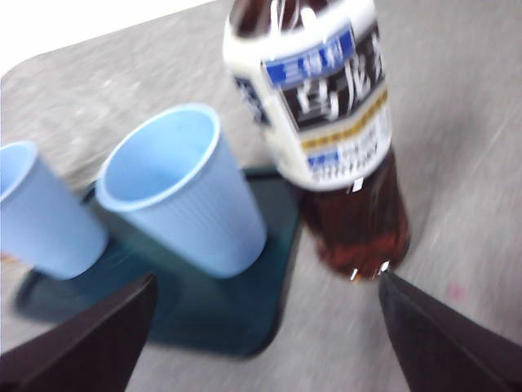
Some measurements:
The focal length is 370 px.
(1) How would you describe where the dark tea bottle seen at x=326, y=122 is, relative to the fingers, on all three gripper axes? Reply in plain English.
Solution: To land the fingertips on the dark tea bottle seen at x=326, y=122, translate the gripper 2.3 cm to the right, 4.6 cm up and 4.5 cm forward.
